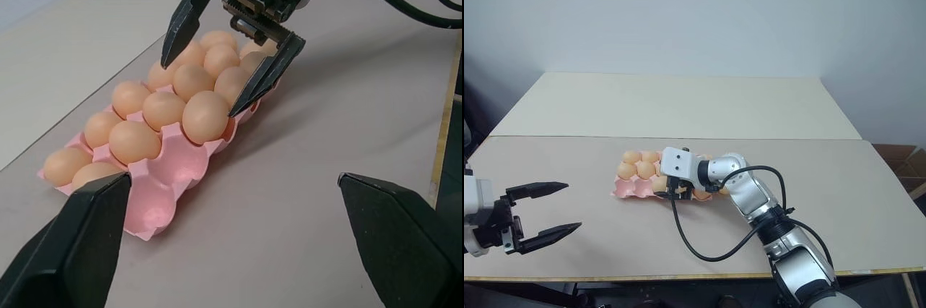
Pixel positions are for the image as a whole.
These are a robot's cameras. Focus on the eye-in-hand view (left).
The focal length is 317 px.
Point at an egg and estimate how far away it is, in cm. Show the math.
Location: (205, 115)
Opposite edges: (182, 117), (227, 117)
Apparent size = 227 - 182 = 45 px
Real size ≈ 3.8 cm
Depth = focal length * real size / apparent size = 317 * 3.8 / 45 = 26.8 cm
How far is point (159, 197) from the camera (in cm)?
24.8
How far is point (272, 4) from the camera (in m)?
0.216
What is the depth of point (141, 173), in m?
0.248
